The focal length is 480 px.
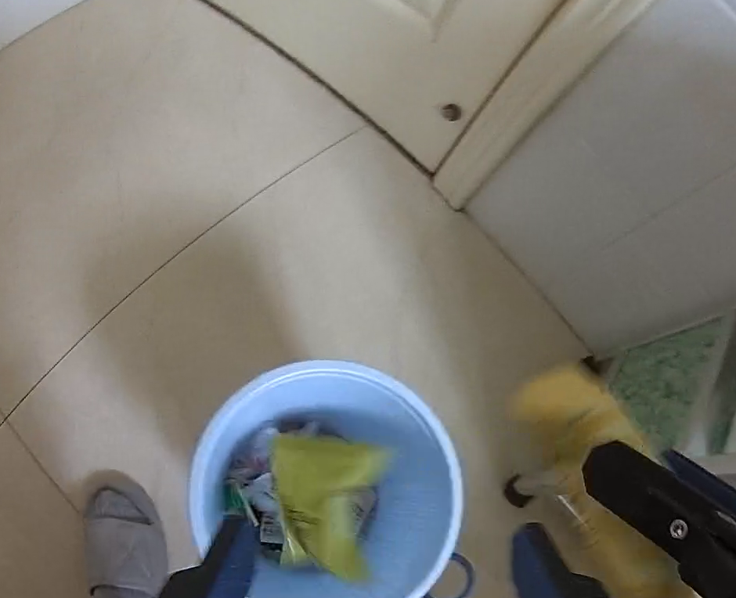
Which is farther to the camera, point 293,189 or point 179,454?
point 293,189

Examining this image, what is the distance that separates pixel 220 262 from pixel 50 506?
44.9 cm

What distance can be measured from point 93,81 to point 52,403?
62.1 centimetres

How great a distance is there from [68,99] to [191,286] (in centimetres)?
49.6

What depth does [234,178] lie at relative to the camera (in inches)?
31.19

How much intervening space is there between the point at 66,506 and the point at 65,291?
1.062ft

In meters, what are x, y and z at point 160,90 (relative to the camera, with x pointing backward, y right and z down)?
(-0.820, -0.389, -0.414)

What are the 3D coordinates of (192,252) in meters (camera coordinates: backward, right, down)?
(-0.728, -0.272, -0.079)

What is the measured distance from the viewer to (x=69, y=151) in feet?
2.407

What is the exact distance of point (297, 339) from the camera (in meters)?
0.723

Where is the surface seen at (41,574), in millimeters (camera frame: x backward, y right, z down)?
(-501, -478, 368)

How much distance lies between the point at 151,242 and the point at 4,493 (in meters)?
0.449

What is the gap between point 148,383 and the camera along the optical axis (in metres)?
0.645

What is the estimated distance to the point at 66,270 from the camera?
66.7 cm

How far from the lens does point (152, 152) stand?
77.2 centimetres

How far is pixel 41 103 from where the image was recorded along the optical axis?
749 millimetres

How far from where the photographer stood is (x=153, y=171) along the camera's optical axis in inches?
29.94

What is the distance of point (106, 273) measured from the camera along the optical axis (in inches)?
26.89

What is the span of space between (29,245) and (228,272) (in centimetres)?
35.1

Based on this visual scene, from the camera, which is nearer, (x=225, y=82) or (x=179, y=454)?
(x=179, y=454)
